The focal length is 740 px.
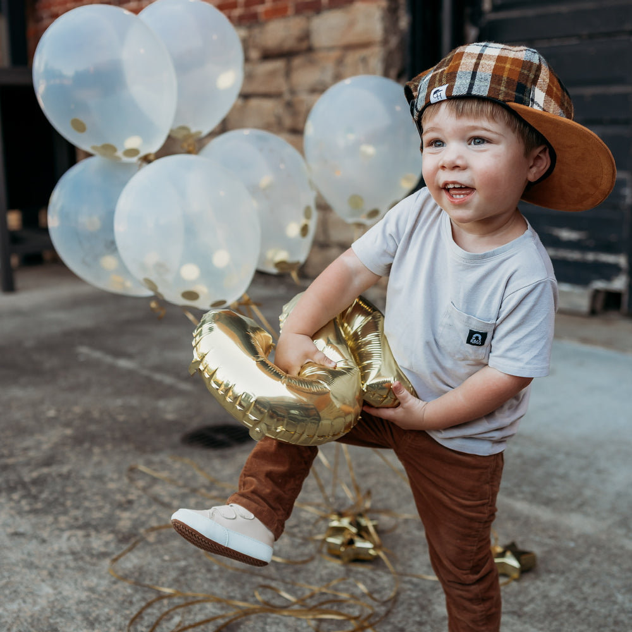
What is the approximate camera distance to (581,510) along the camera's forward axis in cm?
211

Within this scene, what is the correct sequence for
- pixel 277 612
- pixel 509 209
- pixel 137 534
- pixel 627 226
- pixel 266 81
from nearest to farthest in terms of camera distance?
pixel 509 209
pixel 277 612
pixel 137 534
pixel 627 226
pixel 266 81

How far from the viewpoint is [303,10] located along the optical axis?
453cm

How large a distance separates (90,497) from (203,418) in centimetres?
70

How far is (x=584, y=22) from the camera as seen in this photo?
12.5 ft

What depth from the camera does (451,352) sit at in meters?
1.32

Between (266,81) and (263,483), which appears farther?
(266,81)

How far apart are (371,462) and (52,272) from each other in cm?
418

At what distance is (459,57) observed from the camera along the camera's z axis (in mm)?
1206

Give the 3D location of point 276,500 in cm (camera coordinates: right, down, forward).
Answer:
(-7, 34, 137)

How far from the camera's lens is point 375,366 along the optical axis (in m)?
1.37

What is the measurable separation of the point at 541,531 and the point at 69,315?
324cm

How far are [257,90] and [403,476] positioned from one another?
337 centimetres

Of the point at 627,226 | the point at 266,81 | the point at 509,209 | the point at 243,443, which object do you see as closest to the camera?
the point at 509,209

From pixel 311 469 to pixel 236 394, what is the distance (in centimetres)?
119

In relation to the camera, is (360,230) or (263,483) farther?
(360,230)

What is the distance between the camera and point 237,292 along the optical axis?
5.61 ft

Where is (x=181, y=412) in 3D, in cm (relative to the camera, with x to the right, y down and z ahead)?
(-52, 37, 288)

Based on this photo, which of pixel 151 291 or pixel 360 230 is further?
pixel 360 230

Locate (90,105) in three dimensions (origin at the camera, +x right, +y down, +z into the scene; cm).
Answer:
(-50, -46, 162)

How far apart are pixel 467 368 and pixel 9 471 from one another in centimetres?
166

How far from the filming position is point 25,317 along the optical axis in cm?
435

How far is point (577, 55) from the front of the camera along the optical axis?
3.86 meters
